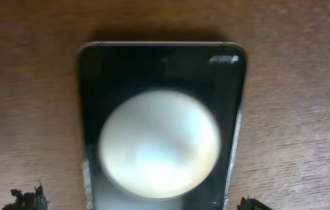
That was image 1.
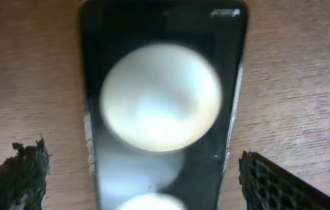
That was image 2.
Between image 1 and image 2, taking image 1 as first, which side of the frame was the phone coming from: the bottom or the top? The bottom.
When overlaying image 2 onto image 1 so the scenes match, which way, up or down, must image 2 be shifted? Down.
